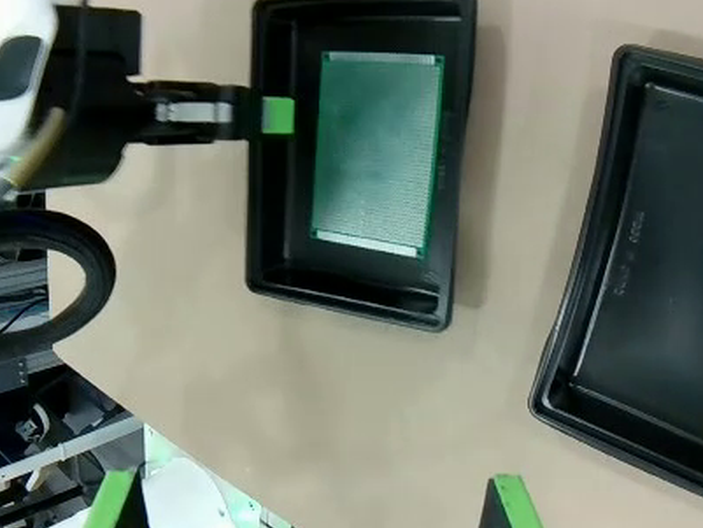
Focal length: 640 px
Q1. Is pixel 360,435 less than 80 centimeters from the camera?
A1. yes

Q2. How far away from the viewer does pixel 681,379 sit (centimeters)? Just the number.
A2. 29

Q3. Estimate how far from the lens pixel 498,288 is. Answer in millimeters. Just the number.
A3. 349

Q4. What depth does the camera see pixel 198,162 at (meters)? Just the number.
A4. 0.49

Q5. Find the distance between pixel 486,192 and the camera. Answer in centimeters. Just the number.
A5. 34

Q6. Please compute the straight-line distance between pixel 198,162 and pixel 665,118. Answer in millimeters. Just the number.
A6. 346

